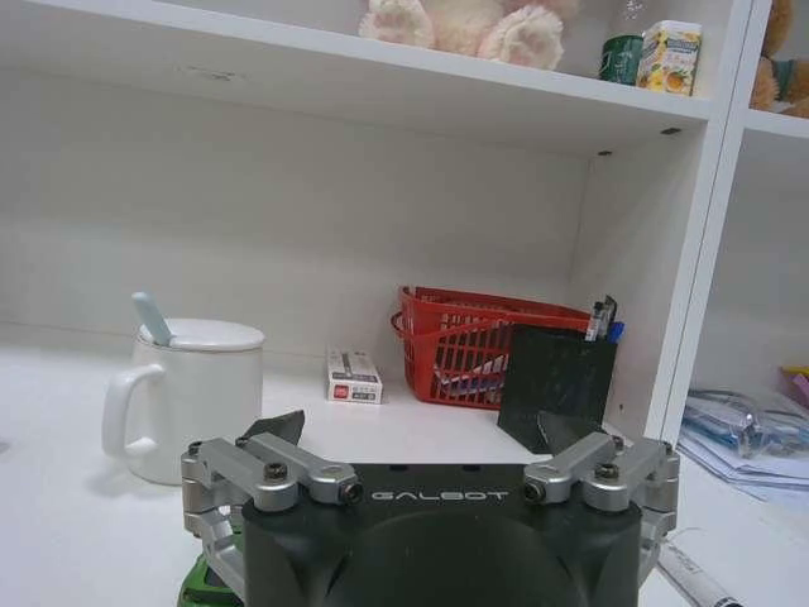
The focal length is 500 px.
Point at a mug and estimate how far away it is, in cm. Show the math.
Position in the image: (192, 388)
Edge pixels: (106, 398), (260, 404)
Apparent span = sqrt((260 - 106)**2 + (404 - 398)**2) = 154 px
True span ~ 9.9 cm
Depth = focal length * true span / apparent span = 500 * 9.9 / 154 = 32.1 cm
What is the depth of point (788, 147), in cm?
51.2
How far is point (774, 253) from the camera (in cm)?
74.7
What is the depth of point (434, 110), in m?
0.558
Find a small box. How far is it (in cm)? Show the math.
Position in the image: (352, 376)
Edge pixels: (328, 375), (379, 378)
Apparent span = sqrt((379 - 328)**2 + (378 - 375)**2) = 51 px
True span ~ 5.8 cm
Depth = focal length * true span / apparent span = 500 * 5.8 / 51 = 56.9 cm
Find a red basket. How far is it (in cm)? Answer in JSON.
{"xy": [453, 331], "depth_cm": 52.4}
